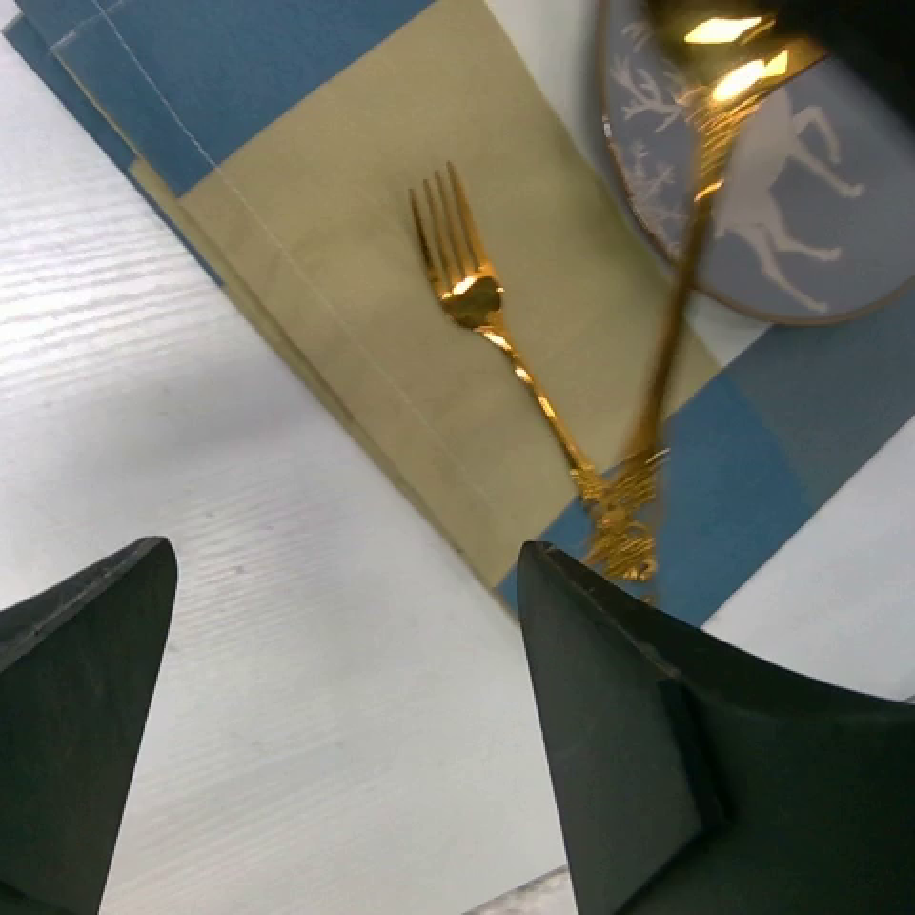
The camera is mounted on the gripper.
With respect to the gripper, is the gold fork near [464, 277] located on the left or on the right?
Right.
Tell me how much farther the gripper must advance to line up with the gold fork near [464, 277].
6.4 inches.
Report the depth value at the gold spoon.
5.0 inches.
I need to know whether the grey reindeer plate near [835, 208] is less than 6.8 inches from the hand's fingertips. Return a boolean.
False
